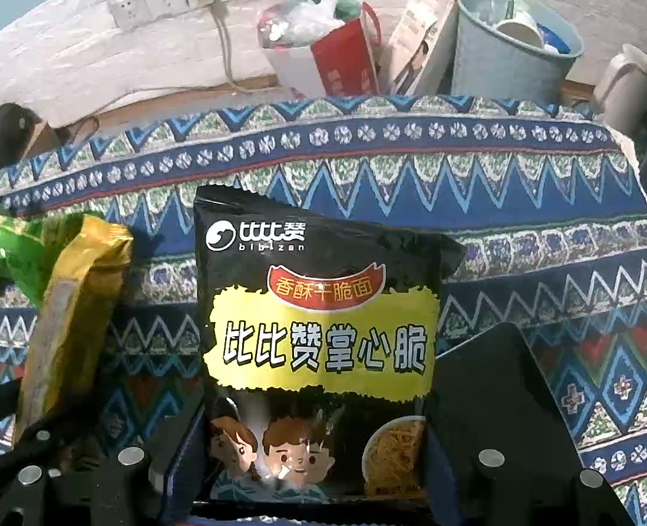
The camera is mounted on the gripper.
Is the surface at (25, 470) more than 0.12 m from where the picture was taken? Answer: no
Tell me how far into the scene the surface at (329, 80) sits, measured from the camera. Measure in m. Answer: Close to 0.542 m.
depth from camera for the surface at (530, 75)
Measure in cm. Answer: The surface at (530, 75) sits about 47.2 cm away.
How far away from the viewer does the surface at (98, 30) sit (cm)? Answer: 57.3 cm.
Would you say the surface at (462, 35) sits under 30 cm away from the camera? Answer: no
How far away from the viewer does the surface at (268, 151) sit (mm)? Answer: Depth: 212 mm.
